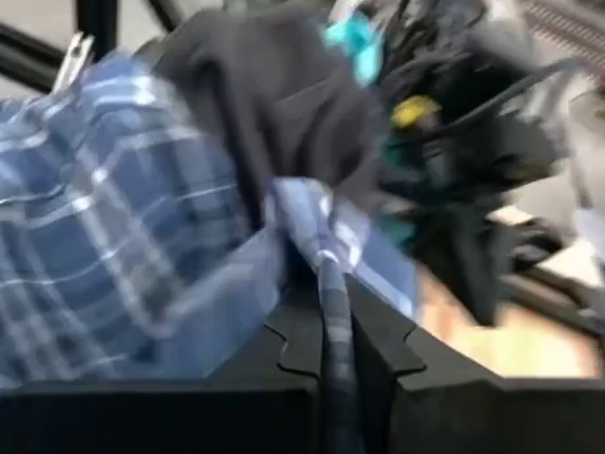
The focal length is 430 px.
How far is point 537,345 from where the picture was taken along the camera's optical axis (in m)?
0.54

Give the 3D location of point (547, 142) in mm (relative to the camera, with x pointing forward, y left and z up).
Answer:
(302, -170, 59)

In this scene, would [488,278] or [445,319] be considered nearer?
[488,278]

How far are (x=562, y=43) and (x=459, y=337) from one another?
3.76m

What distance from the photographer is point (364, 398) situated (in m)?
0.07

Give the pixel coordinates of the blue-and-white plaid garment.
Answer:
[62, 239]

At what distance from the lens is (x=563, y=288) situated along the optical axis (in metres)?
0.60

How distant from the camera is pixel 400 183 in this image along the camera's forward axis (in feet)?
1.01

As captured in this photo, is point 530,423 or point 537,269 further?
point 537,269

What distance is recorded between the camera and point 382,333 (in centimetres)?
7.2

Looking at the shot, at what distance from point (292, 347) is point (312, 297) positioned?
22 mm

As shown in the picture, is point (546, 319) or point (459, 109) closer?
point (459, 109)

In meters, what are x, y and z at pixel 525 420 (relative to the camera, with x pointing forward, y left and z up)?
(0.035, -0.018, -0.016)

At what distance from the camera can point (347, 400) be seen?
0.07 m

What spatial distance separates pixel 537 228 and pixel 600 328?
13.23 inches

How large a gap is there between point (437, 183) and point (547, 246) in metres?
0.13

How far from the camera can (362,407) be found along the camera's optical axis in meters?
0.07

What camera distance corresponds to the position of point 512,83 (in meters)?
0.32
